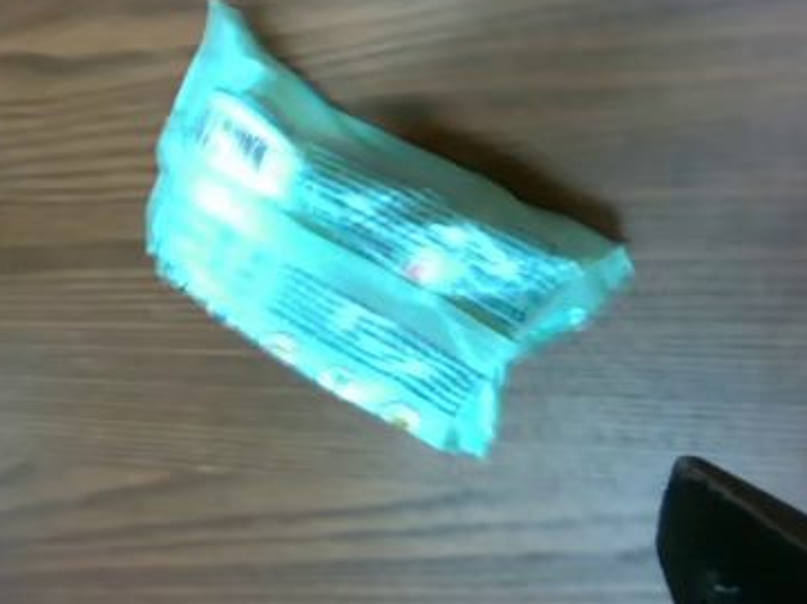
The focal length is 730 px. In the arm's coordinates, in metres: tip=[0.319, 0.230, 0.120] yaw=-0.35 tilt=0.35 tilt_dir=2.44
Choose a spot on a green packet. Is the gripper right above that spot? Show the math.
Green packet: at (354, 251)
Going straight down, the gripper lands at: (426, 267)
Error right in the image ≈ -0.018 m
Error up in the image ≈ 0.002 m
Image right, in the arm's axes = (cos(yaw), sin(yaw)) = (cos(-0.35), sin(-0.35)) = (0.939, -0.343)
Image up, in the arm's axes = (-sin(yaw), cos(yaw)) = (0.343, 0.939)
Move = error right × image right + error up × image up = -0.018 × (0.939, -0.343) + 0.002 × (0.343, 0.939) = (-0.016, 0.008) m
New position = tip + move = (0.319, 0.230) + (-0.016, 0.008) = (0.303, 0.238) m
Distance to move = √((-0.016)² + 0.008²) = 0.018 m
Lined up (within 0.02 m)? 0.018 < 0.02, so yes
